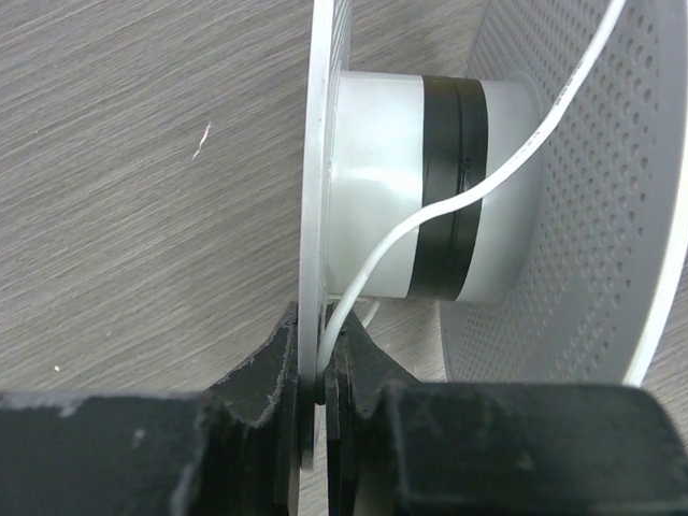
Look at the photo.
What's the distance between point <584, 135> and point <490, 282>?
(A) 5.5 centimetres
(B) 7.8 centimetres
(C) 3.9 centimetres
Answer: A
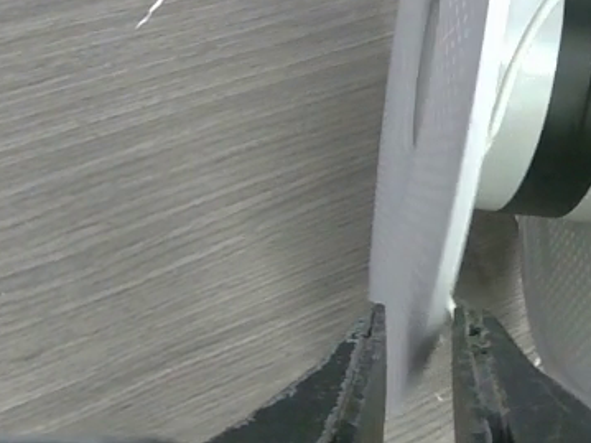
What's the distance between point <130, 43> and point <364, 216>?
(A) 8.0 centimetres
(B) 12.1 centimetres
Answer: B
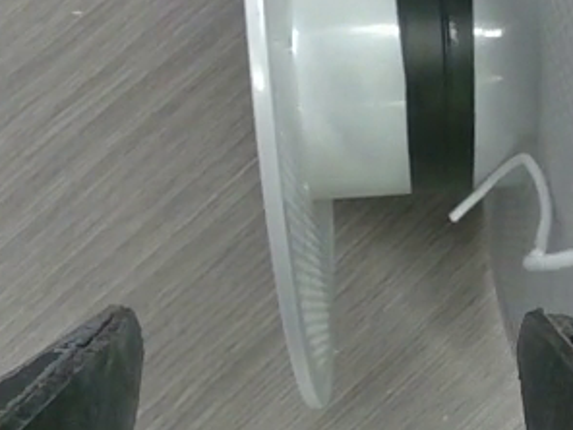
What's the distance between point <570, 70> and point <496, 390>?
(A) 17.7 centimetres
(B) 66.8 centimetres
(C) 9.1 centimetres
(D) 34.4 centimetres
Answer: A
